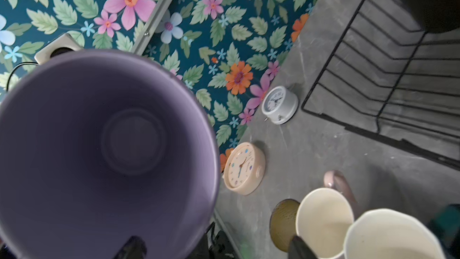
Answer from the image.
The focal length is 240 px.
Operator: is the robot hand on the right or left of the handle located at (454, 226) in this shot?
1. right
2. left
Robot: 2.
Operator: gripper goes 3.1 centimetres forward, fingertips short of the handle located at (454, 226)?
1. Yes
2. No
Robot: 1.
